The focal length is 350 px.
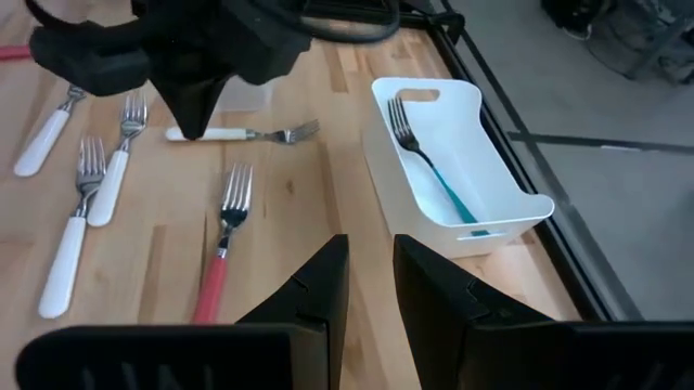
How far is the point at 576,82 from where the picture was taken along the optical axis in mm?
2452

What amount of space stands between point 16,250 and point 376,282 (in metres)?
0.302

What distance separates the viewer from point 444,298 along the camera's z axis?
0.217ft

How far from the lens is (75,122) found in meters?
0.371

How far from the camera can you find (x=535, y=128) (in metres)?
2.027

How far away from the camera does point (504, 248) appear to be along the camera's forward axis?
14.99 inches

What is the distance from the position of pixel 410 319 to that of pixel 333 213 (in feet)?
0.916

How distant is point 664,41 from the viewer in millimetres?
2528

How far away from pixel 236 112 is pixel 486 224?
1.017ft

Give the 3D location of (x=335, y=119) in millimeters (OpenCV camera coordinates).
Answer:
(-12, -92, 454)

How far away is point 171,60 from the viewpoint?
23.1cm

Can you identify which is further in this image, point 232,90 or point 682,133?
point 682,133

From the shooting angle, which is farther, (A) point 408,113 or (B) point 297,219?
(A) point 408,113

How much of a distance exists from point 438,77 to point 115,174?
0.466 metres

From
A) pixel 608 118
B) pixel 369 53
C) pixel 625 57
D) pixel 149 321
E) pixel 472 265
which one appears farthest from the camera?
pixel 625 57

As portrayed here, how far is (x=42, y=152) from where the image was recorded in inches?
13.29

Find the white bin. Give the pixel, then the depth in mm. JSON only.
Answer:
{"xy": [510, 211], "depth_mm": 366}

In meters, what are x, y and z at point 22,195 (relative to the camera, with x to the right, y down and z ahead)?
(-0.289, 0.004, 0.312)
